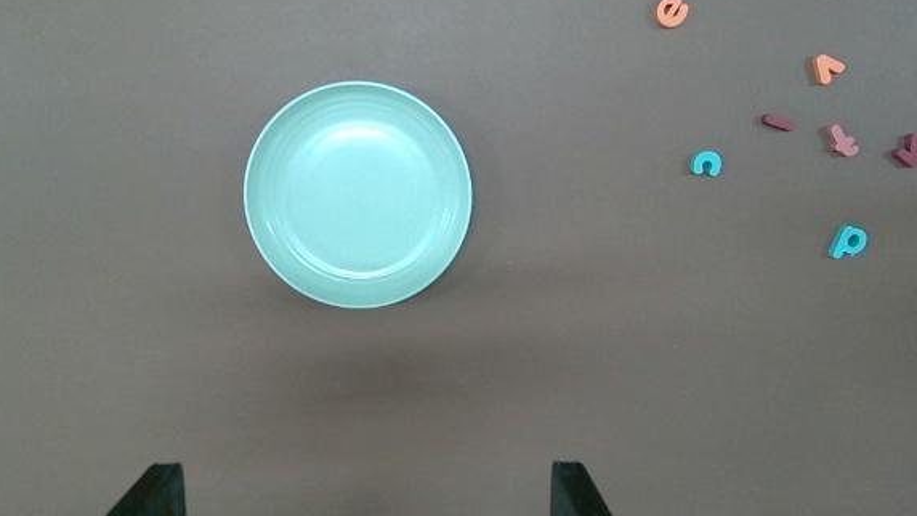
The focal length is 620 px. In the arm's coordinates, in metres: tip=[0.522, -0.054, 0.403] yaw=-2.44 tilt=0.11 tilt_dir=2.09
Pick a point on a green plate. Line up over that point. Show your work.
Green plate: at (356, 181)
Spot straight below the gripper: (406, 222)
Error right in the image ≈ -0.043 m
Error up in the image ≈ 0.038 m
Image right, in the arm's axes = (cos(yaw), sin(yaw)) = (cos(-2.44), sin(-2.44)) = (-0.764, -0.645)
Image up, in the arm's axes = (-sin(yaw), cos(yaw)) = (0.645, -0.764)
Move = error right × image right + error up × image up = -0.043 × (-0.764, -0.645) + 0.038 × (0.645, -0.764) = (0.057, -0.001) m
New position = tip + move = (0.522, -0.054) + (0.057, -0.001) = (0.579, -0.055) m
Distance to move = √(0.057² + (-0.001)²) = 0.057 m
Lined up before the move (within 0.02 m)? 0.057 ≥ 0.02, so no
